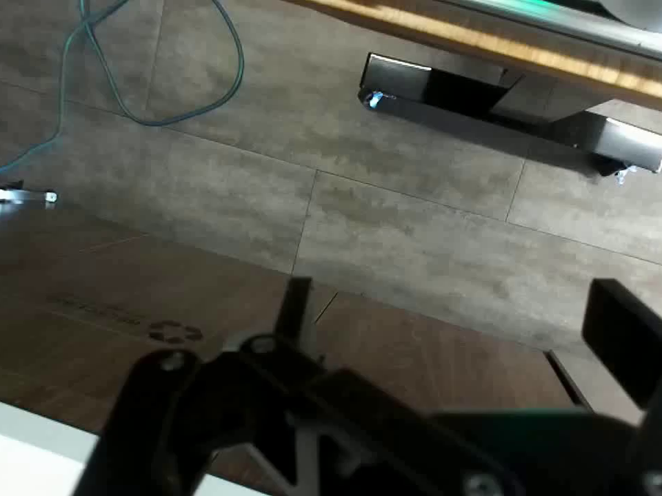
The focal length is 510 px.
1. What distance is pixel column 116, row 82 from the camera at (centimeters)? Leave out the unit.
126.0
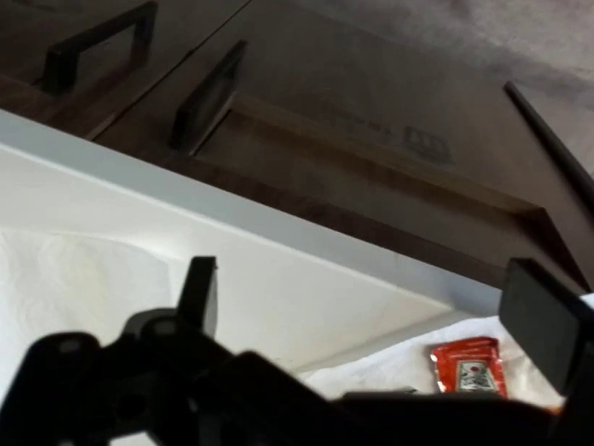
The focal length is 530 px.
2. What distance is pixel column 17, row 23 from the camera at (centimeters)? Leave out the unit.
48.3
